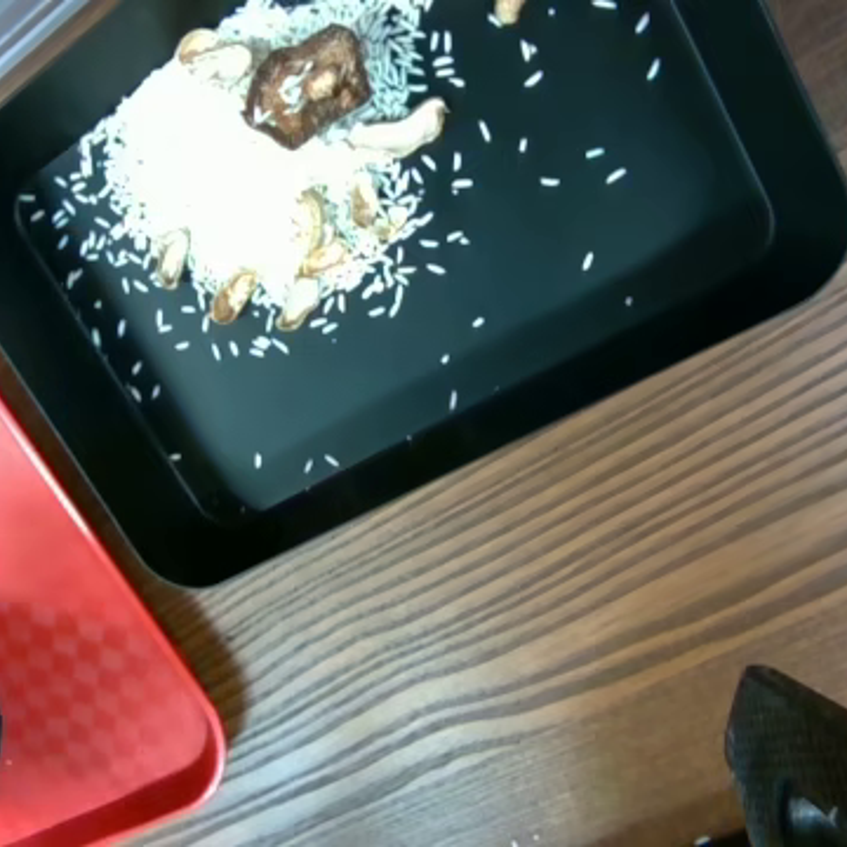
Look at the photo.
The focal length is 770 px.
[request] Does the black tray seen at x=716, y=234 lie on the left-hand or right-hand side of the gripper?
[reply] Pretty sure it's right.
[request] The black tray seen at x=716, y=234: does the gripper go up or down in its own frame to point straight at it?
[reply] Move up.
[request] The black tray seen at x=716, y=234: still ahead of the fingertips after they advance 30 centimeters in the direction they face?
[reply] no
